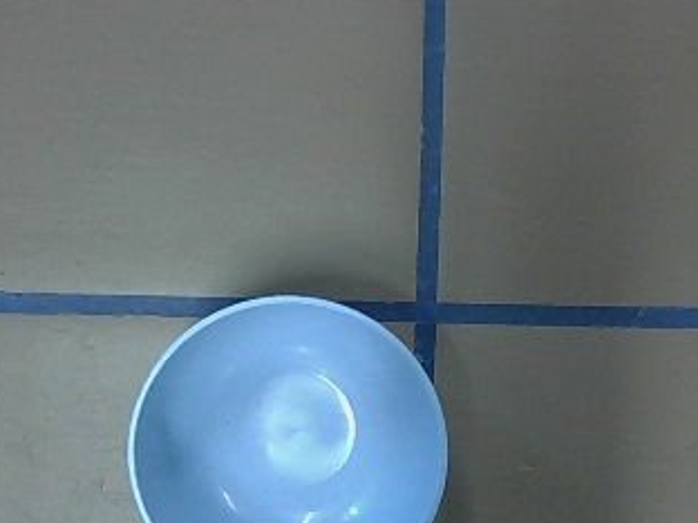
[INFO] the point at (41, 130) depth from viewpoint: 49.1 cm.
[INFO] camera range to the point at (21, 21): 48.9 cm.
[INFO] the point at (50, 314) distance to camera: 49.5 cm.
